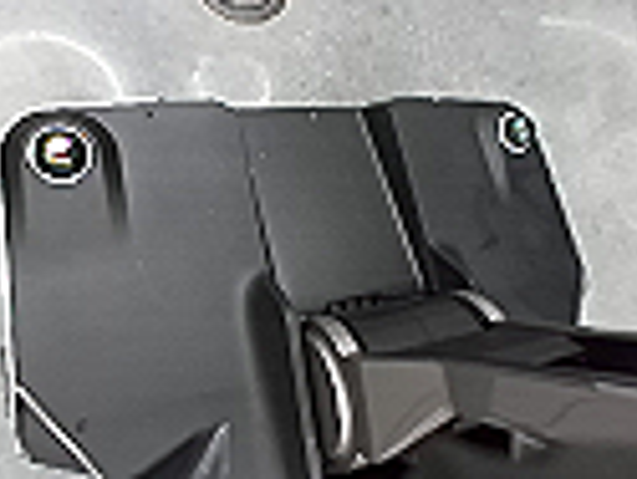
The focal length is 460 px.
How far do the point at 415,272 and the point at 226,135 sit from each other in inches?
10.21

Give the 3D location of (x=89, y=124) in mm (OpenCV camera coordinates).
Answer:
(-214, -107, 419)

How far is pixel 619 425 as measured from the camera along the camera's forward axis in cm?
20.7

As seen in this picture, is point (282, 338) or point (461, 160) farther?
point (461, 160)

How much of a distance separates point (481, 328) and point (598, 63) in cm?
107.3

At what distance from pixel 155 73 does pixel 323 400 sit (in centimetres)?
61.1

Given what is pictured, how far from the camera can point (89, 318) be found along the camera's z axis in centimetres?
38.7

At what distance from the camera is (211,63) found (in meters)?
0.787

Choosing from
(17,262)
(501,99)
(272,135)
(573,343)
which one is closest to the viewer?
(573,343)

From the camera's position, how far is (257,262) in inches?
17.50

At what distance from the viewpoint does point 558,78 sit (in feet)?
3.683

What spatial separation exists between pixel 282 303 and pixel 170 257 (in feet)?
0.370

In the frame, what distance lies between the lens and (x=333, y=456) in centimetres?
37.0

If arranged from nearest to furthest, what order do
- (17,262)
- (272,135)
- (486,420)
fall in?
(486,420) < (17,262) < (272,135)

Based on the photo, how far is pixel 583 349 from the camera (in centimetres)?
30.4

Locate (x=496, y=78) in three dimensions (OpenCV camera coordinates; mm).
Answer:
(392, -356, 1049)

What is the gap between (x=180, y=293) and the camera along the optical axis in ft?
1.359

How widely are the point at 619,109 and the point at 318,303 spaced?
1097 mm

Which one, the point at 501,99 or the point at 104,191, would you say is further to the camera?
the point at 501,99

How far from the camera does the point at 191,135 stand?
458 mm

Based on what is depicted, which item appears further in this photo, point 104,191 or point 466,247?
point 466,247

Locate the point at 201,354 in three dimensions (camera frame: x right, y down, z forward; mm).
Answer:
(-104, 102, 404)

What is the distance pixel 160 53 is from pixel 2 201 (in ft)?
1.518
